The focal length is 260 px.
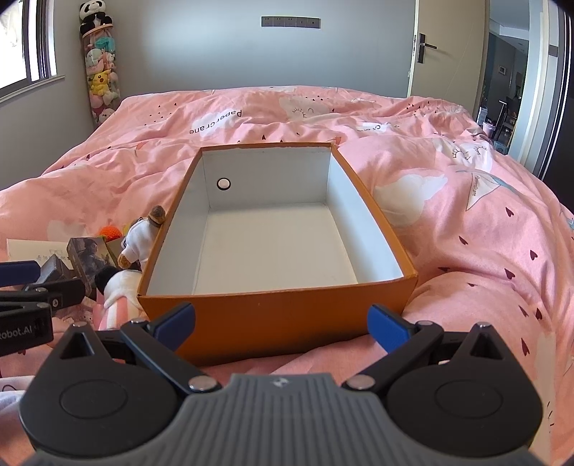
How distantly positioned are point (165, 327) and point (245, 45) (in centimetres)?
211.6

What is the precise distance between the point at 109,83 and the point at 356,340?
2292 mm

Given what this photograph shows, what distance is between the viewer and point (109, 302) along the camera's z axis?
20.8 centimetres

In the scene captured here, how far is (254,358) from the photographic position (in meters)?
0.236

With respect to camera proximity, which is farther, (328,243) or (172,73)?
(172,73)

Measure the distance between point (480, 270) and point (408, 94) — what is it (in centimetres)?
208.7

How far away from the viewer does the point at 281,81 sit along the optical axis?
1792 mm

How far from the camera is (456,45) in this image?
1389 millimetres

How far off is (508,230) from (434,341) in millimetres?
307

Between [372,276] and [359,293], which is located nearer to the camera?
[359,293]

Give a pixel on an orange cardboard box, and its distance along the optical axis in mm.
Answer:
[287, 315], 202 mm

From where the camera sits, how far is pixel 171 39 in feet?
4.834

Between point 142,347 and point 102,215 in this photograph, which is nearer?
point 142,347

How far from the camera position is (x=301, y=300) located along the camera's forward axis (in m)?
0.191

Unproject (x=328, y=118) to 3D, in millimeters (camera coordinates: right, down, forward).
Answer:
(168, -445, 888)

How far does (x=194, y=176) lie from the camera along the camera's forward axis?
361mm

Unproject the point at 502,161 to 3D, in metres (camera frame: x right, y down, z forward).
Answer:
(0.549, -0.201, 0.480)

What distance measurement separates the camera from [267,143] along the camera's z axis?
409 millimetres
